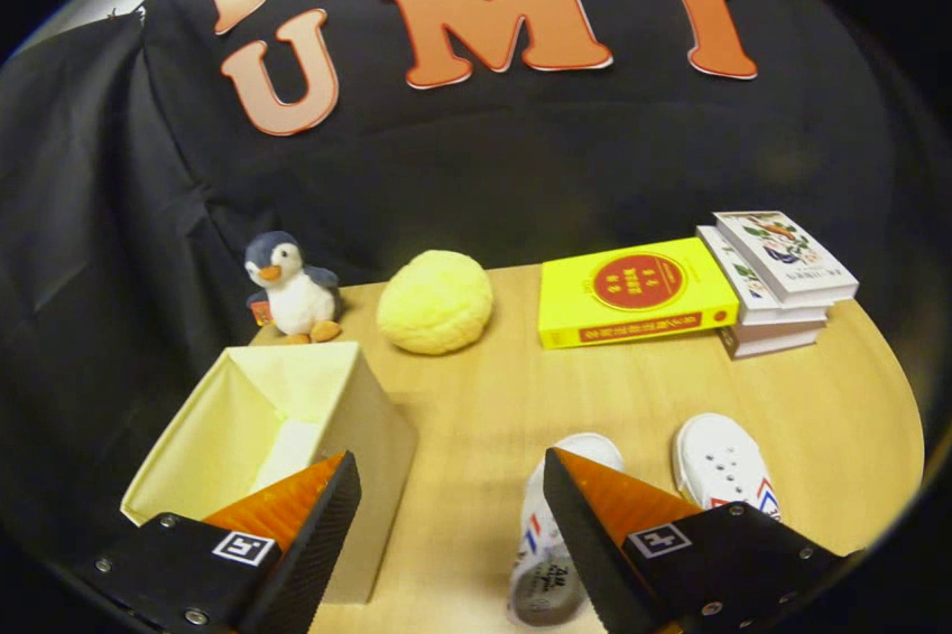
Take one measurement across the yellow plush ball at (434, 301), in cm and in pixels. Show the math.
Physical span ≈ 14.8 cm
Edges: (391, 280), (484, 327)
Apparent span = √((484 - 391)² + (327 - 280)²) = 104 px
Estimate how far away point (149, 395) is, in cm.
74.7
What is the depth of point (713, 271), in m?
0.41
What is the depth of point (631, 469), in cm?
30.4
